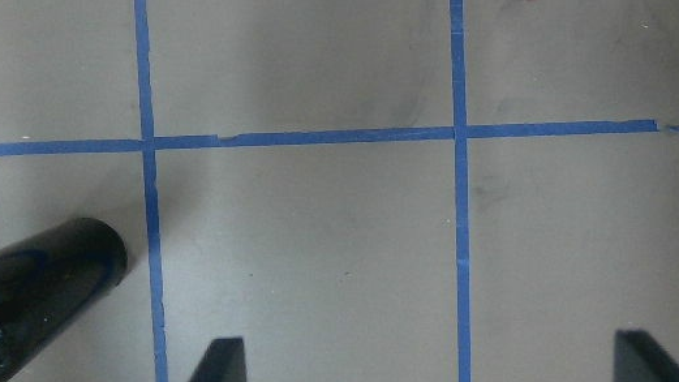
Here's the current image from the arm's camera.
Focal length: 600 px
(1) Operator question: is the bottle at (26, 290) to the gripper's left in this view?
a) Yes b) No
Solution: a
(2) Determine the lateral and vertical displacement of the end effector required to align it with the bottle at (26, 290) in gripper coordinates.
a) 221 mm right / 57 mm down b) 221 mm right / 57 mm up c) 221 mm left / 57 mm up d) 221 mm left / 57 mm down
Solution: d
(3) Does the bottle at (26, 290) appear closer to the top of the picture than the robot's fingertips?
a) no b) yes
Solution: b
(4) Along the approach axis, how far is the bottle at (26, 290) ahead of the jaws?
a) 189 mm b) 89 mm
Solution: a
